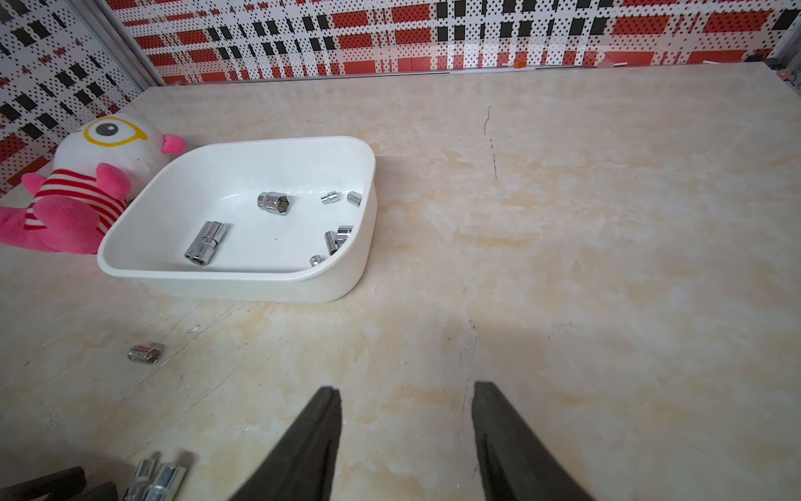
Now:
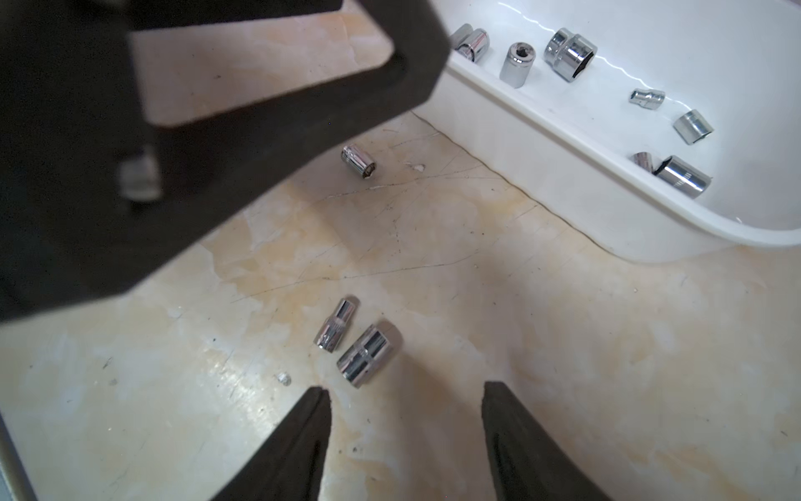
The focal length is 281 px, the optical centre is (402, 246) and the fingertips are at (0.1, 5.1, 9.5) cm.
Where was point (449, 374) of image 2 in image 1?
[236, 457]
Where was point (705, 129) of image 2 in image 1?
[358, 197]
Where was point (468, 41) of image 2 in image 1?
[206, 234]
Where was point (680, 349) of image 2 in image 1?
[382, 331]
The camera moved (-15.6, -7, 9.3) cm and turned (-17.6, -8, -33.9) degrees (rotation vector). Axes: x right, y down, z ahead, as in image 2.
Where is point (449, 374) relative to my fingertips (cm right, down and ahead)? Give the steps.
Match in image 1: (236, 457)
Lens distortion: small
Without the rotation = (236, 457) rotated by (17.6, 8, 33.9) degrees = (248, 249)
Shift in x = 248 - 449 = -201 px
Pixels from centre = 248 - 402 = -154 px
Depth = (focal length * move right - pixels from centre * move ahead) / shift = (281 * (-15.6) - (-154) * 9.3) / (-201) = (-4383.6 - (-1432.2)) / (-201) = -2951.4 / (-201) = 14.7 cm
Right of the camera: about 2.4 cm
Down from the camera: about 6.2 cm
Offset = (right, down, depth) - fingertips = (2.4, 6.2, 14.7) - (0.1, 5.1, 9.5) = (2.3, 1.1, 5.2) cm
If I closed now, would that point be between the fingertips? no
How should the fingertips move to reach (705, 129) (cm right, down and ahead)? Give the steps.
Match in image 1: (358, 197)
Lens distortion: small
Without the rotation = (358, 197) rotated by (17.6, 8, 33.9) degrees = (458, 98)
Shift in x = 458 - 705 = -247 px
Pixels from centre = 458 - 402 = 56 px
Depth = (focal length * move right - pixels from centre * move ahead) / shift = (281 * (-15.6) - 56 * 9.3) / (-247) = (-4383.6 - 520.8) / (-247) = -4904.4 / (-247) = 19.9 cm
Right of the camera: about 21.5 cm
Down from the camera: about -7.7 cm
Offset = (right, down, depth) - fingertips = (21.5, -7.7, 19.9) - (0.1, 5.1, 9.5) = (21.4, -12.8, 10.4) cm
If I closed now, would that point be between the fingertips? no
